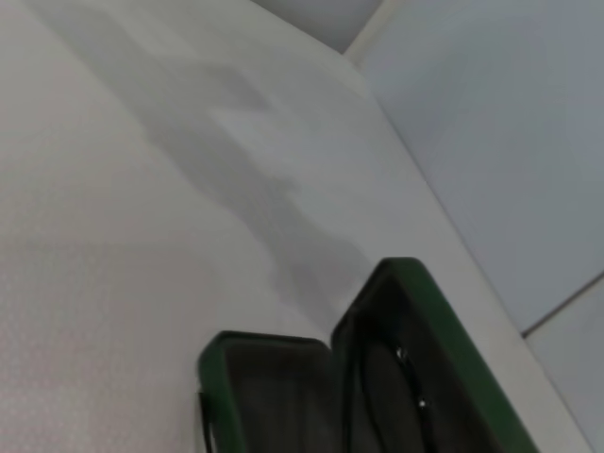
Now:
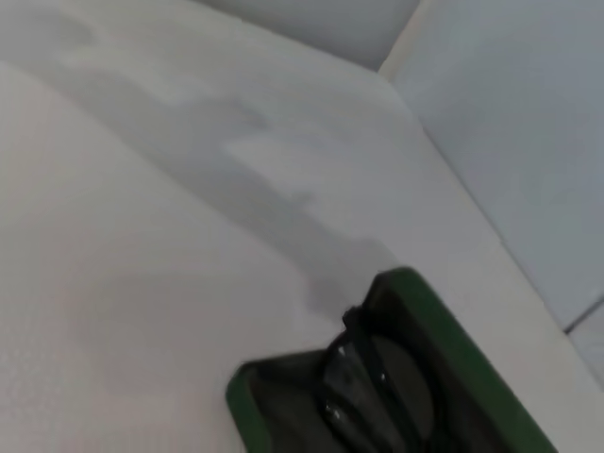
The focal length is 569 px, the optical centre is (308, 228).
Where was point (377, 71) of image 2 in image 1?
[342, 54]
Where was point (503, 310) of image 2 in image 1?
[466, 310]
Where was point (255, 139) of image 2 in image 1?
[224, 106]
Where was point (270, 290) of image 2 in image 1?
[242, 270]
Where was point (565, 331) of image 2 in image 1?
[523, 335]
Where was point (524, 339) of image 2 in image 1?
[486, 340]
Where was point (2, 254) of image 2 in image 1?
out of view
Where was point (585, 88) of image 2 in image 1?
[563, 92]
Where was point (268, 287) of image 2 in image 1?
[240, 267]
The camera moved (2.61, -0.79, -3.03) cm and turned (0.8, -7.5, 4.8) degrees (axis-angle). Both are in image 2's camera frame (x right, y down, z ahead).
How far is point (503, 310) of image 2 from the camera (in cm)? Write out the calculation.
In image 1: (466, 310)
Lens distortion: small
Without the rotation = (466, 310) rotated by (-0.8, 7.5, -4.8) degrees = (557, 305)
Parallax in x = 557 - 503 = 54 px
Pixels from centre = 557 - 308 = 249 px
Depth = (focal length · move right - pixels from centre · move ahead) / parallax = (569 · 2.61 - 249 · (-3.03)) / 54 = (1485.09 - (-754.47)) / 54 = 2239.56 / 54 = 41.5 cm
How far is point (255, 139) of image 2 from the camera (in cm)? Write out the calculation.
In image 1: (224, 106)
Lens distortion: small
Without the rotation = (224, 106) rotated by (-0.8, 7.5, -4.8) degrees = (290, 120)
Parallax in x = 290 - 255 = 35 px
Pixels from centre = 290 - 308 = -18 px
Depth = (focal length · move right - pixels from centre · move ahead) / parallax = (569 · 2.61 - (-18) · (-3.03)) / 35 = (1485.09 - 54.54) / 35 = 1430.55 / 35 = 40.9 cm
